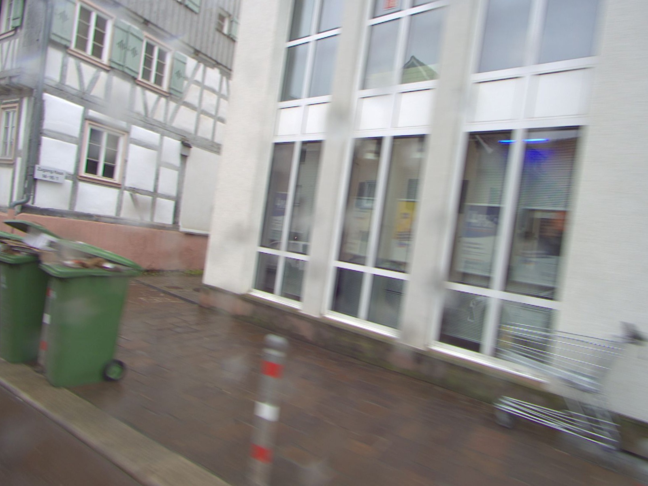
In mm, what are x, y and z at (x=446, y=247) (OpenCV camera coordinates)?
(1553, 58, 5024)

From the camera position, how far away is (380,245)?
5.77 m

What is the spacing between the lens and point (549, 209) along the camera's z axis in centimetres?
463

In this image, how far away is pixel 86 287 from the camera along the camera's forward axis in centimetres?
345

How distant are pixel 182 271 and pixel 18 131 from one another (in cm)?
520

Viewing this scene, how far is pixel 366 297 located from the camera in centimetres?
576

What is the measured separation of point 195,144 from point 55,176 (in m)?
4.06

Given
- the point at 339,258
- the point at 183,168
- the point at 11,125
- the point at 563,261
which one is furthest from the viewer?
the point at 183,168

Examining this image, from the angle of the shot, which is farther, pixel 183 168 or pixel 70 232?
pixel 183 168

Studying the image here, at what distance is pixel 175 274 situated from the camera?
12.0m

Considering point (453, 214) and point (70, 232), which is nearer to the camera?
point (453, 214)

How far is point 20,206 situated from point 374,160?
27.1ft

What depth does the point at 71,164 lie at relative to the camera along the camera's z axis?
989cm

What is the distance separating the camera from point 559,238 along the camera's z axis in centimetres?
452

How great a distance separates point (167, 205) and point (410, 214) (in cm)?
871

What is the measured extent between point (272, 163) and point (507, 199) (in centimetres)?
417

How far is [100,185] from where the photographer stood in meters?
10.5

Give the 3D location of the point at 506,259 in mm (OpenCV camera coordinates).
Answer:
(2126, 190, 4606)

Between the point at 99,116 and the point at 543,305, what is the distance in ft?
35.1

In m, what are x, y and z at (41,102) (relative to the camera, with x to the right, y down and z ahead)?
(-6.37, -3.05, 9.23)

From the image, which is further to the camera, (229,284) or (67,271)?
(229,284)

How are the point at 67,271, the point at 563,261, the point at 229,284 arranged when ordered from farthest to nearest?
1. the point at 229,284
2. the point at 563,261
3. the point at 67,271

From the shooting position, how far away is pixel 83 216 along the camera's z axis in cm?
1022
